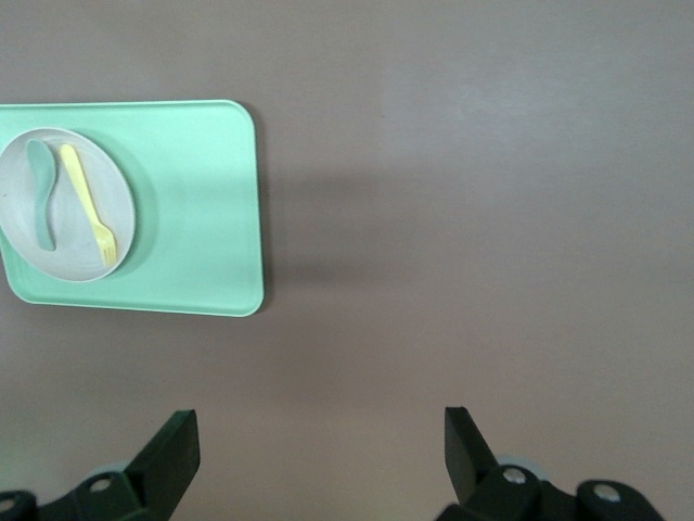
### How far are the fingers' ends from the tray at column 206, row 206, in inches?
16.3

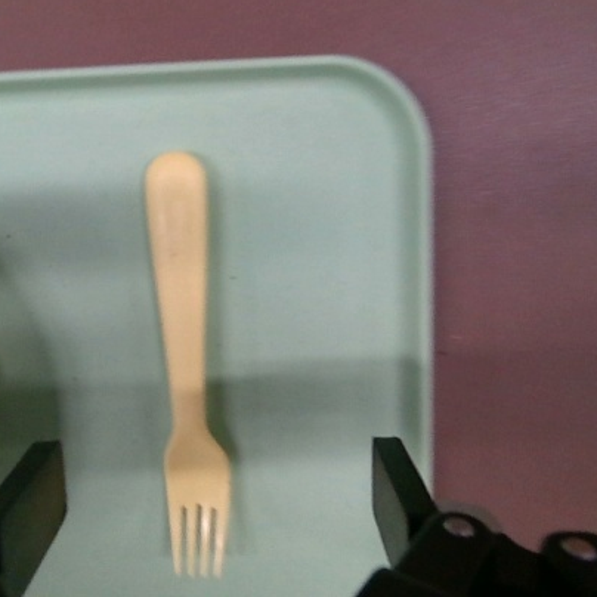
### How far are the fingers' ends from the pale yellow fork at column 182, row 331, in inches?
2.2

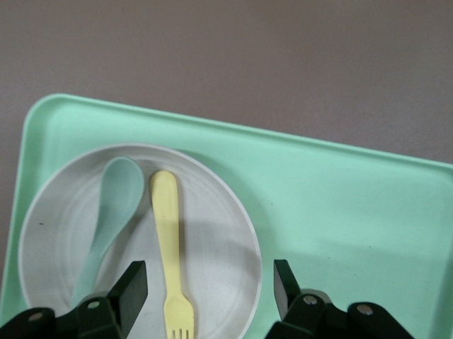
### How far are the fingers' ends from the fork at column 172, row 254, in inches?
2.9

